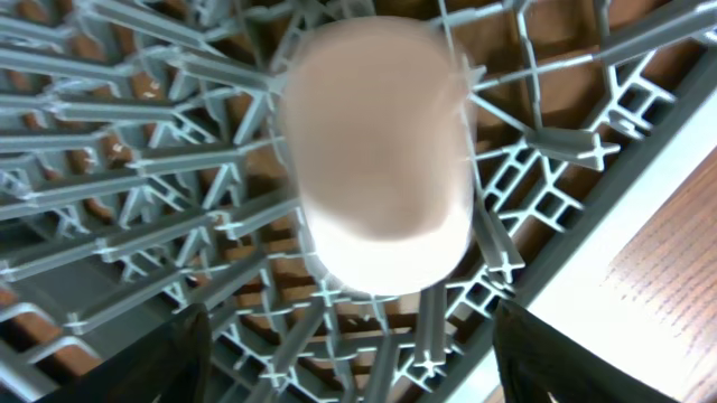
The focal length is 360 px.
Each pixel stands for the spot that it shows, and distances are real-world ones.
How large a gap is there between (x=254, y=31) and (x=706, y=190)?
0.903 feet

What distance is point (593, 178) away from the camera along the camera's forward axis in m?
0.200

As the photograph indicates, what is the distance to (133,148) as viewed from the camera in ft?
0.841

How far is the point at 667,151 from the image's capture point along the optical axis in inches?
6.76

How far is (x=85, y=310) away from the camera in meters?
0.201

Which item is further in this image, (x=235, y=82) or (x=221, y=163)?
(x=221, y=163)

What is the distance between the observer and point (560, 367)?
0.069m

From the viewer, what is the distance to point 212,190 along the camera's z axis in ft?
0.817

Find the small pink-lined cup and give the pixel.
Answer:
[375,146]

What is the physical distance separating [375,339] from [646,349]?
167 mm

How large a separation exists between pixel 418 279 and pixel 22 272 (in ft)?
0.746

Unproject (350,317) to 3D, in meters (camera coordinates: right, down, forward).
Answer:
(-0.004, 0.083, 0.255)

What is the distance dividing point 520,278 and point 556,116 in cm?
9.6

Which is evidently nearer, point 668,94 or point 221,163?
point 668,94

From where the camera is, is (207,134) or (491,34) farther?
(207,134)

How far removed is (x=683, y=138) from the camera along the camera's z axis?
6.67 inches

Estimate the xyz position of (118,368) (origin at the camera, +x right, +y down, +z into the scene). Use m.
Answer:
(-0.042, 0.030, 0.064)

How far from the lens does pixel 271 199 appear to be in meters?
0.199
